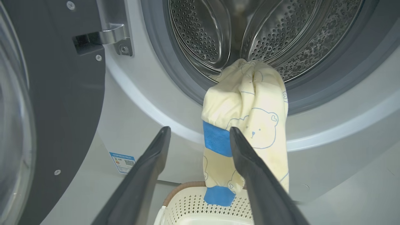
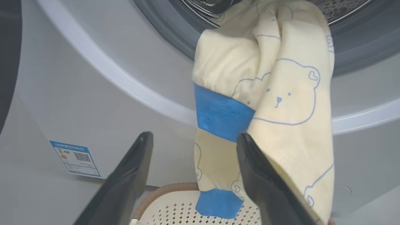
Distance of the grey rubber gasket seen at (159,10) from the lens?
20.5cm
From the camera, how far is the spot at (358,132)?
26.3cm
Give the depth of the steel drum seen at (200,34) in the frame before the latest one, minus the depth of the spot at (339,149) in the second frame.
25.5cm
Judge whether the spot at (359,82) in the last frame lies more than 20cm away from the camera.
Yes
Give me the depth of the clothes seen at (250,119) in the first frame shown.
21.1cm
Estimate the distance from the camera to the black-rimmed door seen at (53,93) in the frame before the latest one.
14.9cm
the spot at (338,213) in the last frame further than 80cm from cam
No
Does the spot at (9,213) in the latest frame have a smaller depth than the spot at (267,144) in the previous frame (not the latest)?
No
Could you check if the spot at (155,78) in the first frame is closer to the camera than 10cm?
No
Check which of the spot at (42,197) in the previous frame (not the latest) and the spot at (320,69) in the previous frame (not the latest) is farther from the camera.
The spot at (320,69) in the previous frame (not the latest)
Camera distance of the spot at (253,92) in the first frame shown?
23.5cm
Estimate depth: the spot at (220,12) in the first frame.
48.6cm
